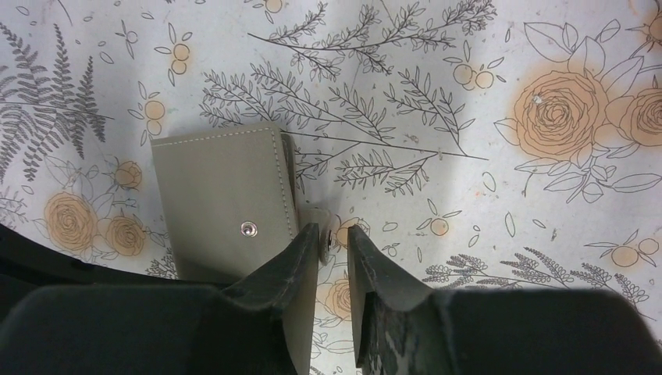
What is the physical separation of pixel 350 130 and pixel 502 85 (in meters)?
0.076

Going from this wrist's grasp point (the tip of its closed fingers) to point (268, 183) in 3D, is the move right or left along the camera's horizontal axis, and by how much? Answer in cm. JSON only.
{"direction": "left", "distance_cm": 3.1}

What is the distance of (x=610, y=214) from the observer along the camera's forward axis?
0.161 m

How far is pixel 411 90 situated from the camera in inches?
6.58

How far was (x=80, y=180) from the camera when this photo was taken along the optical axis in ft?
0.688

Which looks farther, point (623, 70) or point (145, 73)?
point (145, 73)

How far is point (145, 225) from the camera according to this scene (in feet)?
0.679

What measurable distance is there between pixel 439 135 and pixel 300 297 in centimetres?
11.7

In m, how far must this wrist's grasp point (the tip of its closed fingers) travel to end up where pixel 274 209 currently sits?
0.034

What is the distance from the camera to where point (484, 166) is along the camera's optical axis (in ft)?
0.548

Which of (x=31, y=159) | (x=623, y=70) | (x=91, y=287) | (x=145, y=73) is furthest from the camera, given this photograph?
(x=31, y=159)

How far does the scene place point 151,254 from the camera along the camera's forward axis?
210mm

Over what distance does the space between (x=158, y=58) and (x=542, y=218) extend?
22.0 cm

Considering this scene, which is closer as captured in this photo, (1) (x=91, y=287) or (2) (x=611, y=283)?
(1) (x=91, y=287)

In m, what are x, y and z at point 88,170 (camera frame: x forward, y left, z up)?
(0.207, 0.153, 0.013)

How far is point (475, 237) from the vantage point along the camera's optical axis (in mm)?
174

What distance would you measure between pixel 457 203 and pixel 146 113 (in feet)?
0.592

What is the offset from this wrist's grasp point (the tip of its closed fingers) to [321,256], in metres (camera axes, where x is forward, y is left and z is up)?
(0.040, 0.007, -0.018)

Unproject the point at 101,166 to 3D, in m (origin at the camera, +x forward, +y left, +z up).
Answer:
(0.205, 0.143, 0.016)

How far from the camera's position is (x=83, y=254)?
219mm

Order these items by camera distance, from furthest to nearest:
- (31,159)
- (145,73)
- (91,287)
(31,159)
(145,73)
(91,287)

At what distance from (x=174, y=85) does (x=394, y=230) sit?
146mm

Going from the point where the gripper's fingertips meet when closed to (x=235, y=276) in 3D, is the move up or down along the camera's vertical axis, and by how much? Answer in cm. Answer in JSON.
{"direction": "down", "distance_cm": 2.7}

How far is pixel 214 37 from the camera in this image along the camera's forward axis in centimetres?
18.0

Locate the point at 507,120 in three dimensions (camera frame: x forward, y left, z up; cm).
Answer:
(16.2, -8.3, 3.4)

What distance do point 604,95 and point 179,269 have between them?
0.228 meters

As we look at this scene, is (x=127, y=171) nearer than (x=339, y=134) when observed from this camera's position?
No
